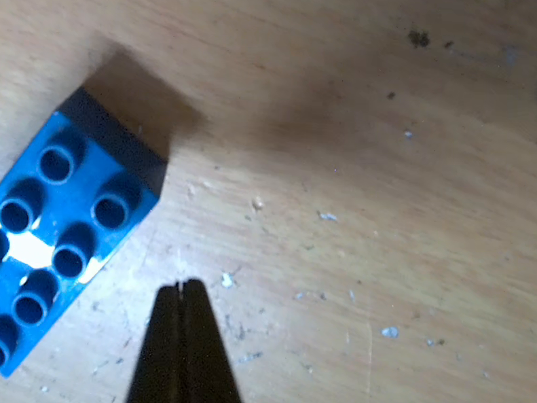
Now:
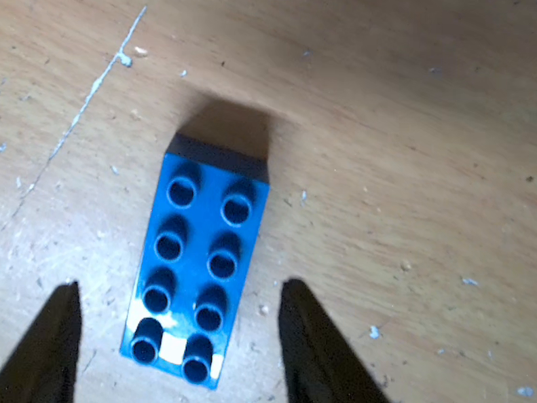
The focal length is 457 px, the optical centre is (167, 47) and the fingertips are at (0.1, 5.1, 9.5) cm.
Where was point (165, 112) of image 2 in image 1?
out of view
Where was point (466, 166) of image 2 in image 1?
[321, 85]
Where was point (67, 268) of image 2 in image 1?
out of view
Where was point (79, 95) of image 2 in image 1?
out of view
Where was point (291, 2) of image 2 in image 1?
out of view
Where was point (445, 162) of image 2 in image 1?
[297, 81]
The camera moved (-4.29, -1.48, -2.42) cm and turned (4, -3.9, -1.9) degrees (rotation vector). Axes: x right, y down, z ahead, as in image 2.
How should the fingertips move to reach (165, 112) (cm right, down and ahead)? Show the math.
Same point in image 1: out of view, so can't triangulate
Depth ≈ 14.9 cm
Right of the camera = (x − centre x) × depth ÷ focal length = (165 − 167) × 14.9 ÷ 457 = -0.1 cm
Down from the camera = (y − centre y) × depth ÷ focal length = (112 − 47) × 14.9 ÷ 457 = 2.1 cm
From the fingertips = (right, down, depth) − fingertips = (-0.1, 2.1, 14.9) − (0.1, 5.1, 9.5) = (-0.2, -3.0, 5.4) cm
Between the fingers? no
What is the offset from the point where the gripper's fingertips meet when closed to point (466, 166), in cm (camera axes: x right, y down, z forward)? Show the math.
Same point in image 1: (321, 85)
Lens distortion: small
Corrected for the turn = (321, 85) rotated by (-4, 3.9, 1.9) degrees = (356, 125)
Shift in x = 356 − 466 = -110 px
Pixels from centre = 356 − 167 = 189 px
Depth = (focal length × move right − pixels from centre × move ahead) ÷ shift = (457 × (-4.29) − 189 × (-2.42)) ÷ (-110) = (-1960.53 − (-457.38)) ÷ (-110) = -1503.15 ÷ (-110) = 13.7 cm
Right of the camera ≈ 9.0 cm
Down from the camera ≈ 3.3 cm
From the fingertips = (right, down, depth) − fingertips = (9.0, 3.3, 13.7) − (0.1, 5.1, 9.5) = (8.9, -1.8, 4.2) cm
Between the fingers? no
